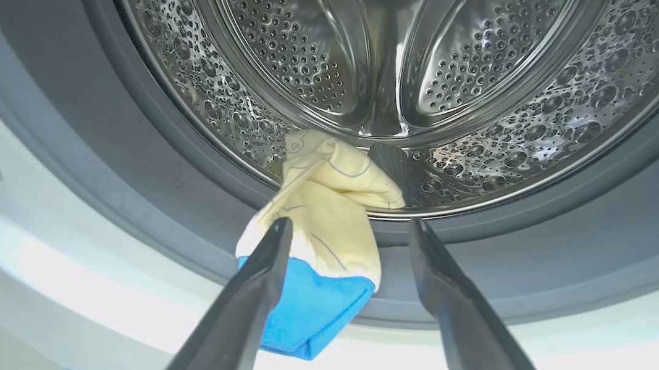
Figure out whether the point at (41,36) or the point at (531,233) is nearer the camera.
The point at (41,36)

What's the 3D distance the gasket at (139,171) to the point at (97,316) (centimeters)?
12.5 cm

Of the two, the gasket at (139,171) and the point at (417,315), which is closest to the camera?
The gasket at (139,171)

